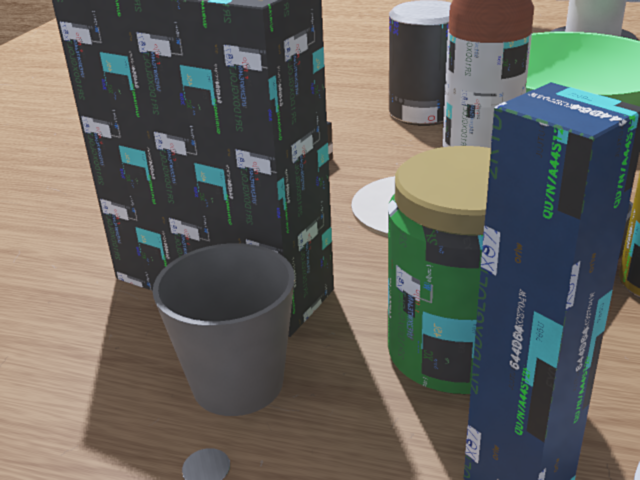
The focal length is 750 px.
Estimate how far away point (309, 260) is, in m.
0.49
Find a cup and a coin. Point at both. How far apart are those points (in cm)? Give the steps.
Cup: at (230, 349), depth ≈ 39.5 cm
Coin: at (206, 465), depth ≈ 40.0 cm
Difference in the image plane ≈ 6.4 cm
Depth difference = 40.0 - 39.5 = 0.5 cm
Straight-line distance = sqrt(difference in the image plane^2 + depth difference^2) = sqrt(6.4^2 + 0.5^2) = 6.4 cm
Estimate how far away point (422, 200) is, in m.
0.38
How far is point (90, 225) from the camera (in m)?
0.63
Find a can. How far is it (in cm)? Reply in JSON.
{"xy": [418, 62], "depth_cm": 73.3}
